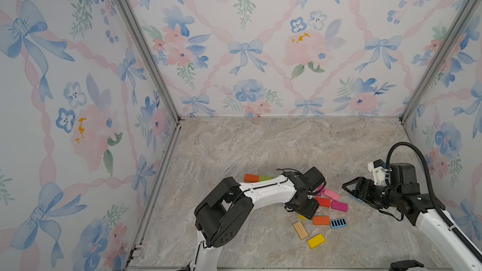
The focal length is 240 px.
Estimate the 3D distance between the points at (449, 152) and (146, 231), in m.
1.22
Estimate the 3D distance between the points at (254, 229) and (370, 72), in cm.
83.3
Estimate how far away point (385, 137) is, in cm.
116.0
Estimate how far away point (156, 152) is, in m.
1.09
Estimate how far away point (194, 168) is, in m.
1.04
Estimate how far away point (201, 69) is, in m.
1.05
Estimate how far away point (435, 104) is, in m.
1.05
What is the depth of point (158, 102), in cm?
111.4
